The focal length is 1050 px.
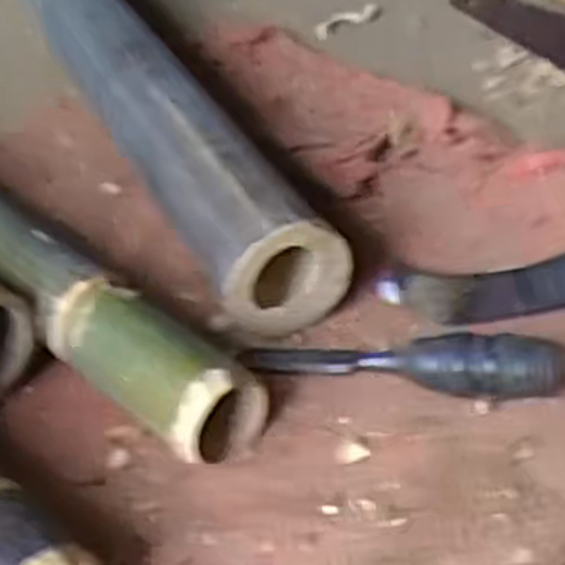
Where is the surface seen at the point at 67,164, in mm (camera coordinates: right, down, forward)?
(-172, -95, 837)

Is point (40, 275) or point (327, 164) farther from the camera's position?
point (327, 164)

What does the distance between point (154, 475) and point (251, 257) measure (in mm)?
136

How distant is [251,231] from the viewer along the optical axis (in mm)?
624

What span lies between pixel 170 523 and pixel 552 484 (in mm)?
206

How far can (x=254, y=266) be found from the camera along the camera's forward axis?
61.6cm

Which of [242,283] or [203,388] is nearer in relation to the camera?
[203,388]

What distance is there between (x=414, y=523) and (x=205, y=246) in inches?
8.28

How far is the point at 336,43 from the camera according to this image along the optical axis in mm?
963

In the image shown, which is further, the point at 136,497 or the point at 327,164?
the point at 327,164

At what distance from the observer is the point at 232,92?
0.868 meters

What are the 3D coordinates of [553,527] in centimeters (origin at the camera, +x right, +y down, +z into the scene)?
(13.9, 12.6, 54.9)

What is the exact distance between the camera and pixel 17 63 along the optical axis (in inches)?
38.30

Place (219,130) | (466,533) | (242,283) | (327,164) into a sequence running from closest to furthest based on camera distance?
(466,533) < (242,283) < (219,130) < (327,164)

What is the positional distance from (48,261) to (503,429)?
0.292 meters

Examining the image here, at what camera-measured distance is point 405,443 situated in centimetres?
59.5

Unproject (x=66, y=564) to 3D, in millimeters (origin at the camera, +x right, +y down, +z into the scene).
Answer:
(-102, 133, 494)

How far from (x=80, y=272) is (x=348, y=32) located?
1.447ft

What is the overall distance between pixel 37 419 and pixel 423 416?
0.230 meters

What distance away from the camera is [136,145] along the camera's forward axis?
29.21 inches

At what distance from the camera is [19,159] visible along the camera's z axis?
823 millimetres

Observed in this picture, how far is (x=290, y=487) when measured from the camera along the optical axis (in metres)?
0.581

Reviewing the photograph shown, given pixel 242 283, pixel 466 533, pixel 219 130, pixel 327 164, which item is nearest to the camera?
pixel 466 533
